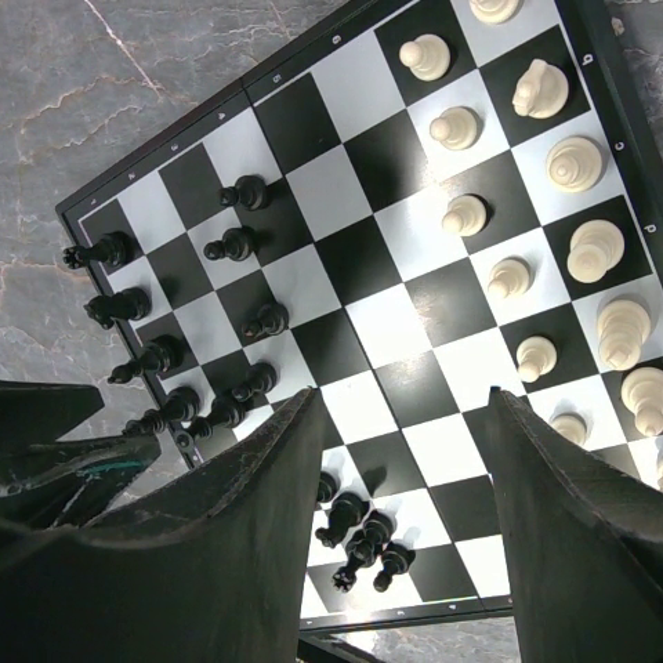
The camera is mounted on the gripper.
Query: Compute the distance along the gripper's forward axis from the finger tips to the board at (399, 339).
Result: 0.085 m
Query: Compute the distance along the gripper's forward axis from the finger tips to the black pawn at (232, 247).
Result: 0.123 m
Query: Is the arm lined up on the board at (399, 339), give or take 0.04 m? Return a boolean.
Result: False
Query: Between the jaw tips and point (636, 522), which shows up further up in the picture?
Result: The jaw tips
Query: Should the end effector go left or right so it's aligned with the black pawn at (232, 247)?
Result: Left
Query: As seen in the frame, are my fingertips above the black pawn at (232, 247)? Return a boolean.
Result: False
